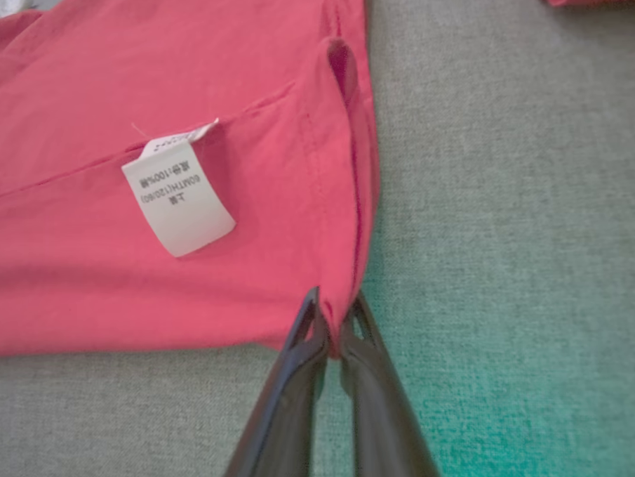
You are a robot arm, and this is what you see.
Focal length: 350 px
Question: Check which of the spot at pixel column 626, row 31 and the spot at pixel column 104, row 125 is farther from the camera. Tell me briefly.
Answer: The spot at pixel column 104, row 125, I'd say.

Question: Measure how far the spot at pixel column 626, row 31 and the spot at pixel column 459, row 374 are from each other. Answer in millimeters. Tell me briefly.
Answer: Just about 138 mm.

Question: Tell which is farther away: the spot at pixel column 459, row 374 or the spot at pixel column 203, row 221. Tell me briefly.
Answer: The spot at pixel column 203, row 221 is more distant.

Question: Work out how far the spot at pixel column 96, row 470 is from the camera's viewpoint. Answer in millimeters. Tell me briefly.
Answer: Close to 112 mm.

